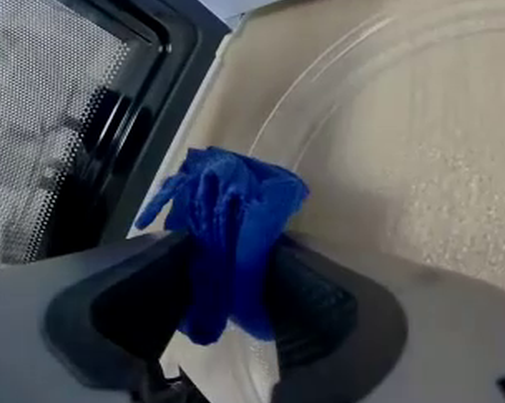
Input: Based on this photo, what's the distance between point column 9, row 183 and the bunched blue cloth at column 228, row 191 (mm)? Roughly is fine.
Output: 170 mm
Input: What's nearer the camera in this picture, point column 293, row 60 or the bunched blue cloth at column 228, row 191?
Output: the bunched blue cloth at column 228, row 191
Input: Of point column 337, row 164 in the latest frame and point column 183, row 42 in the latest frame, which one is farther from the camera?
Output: point column 183, row 42 in the latest frame
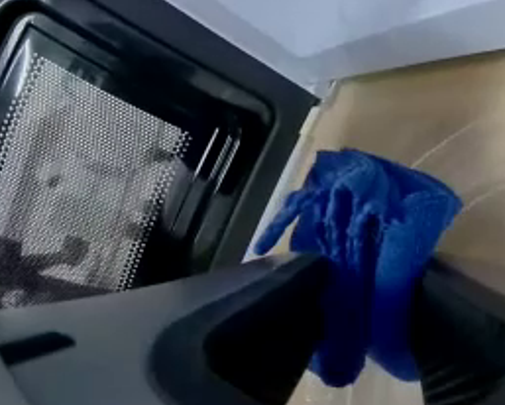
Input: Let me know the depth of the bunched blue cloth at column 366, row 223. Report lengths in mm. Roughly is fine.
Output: 94 mm
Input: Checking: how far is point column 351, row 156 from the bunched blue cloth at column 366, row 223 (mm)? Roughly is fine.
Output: 27 mm
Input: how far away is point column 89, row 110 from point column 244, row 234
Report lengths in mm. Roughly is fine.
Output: 128 mm
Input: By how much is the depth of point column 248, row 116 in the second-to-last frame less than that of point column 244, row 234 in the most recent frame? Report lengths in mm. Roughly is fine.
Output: 57 mm
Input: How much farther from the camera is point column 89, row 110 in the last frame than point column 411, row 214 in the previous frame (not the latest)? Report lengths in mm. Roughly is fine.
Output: 79 mm
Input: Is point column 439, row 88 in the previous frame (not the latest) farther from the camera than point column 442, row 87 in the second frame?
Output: no
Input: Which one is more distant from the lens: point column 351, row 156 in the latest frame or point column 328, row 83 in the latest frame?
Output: point column 328, row 83 in the latest frame
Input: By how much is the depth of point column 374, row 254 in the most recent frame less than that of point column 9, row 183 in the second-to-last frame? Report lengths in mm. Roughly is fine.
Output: 47 mm
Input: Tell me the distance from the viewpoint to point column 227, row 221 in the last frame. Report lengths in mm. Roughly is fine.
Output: 218 mm
